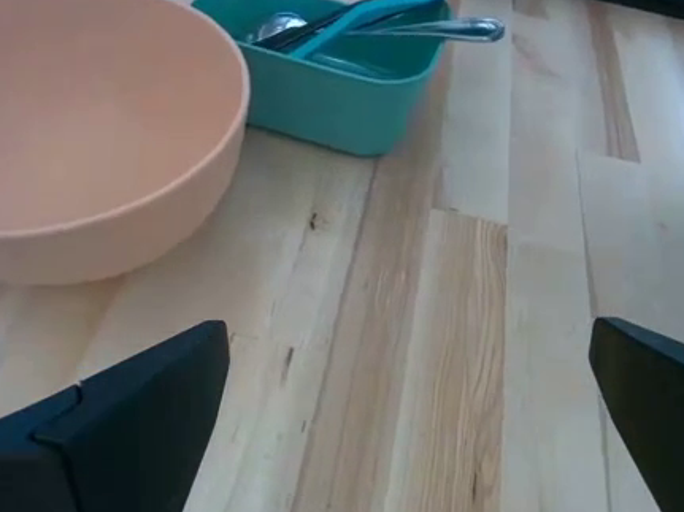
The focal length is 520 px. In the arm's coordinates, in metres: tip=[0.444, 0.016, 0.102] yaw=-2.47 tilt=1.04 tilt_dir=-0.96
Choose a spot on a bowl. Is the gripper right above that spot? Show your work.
Bowl: pixel (56, 89)
Spot straight below the gripper: (365, 489)
Offset right in the picture ≈ -0.157 m
Offset up in the picture ≈ 0.161 m
Picture right, in the arm's axes = (cos(yaw), sin(yaw)) = (cos(-2.47), sin(-2.47)) = (-0.783, -0.622)
Picture up, in the arm's axes = (-sin(yaw), cos(yaw)) = (0.622, -0.783)
Move = offset right · picture right + offset up · picture up = -0.157 · (-0.783, -0.622) + 0.161 · (0.622, -0.783) = (0.223, -0.028) m
Goal = tip + move = (0.444, 0.016) + (0.223, -0.028) = (0.667, -0.012) m
Length of the move = √(0.223² + (-0.028)²) = 0.225 m
Lined up (within 0.02 m)? 0.225 ≥ 0.02, so no
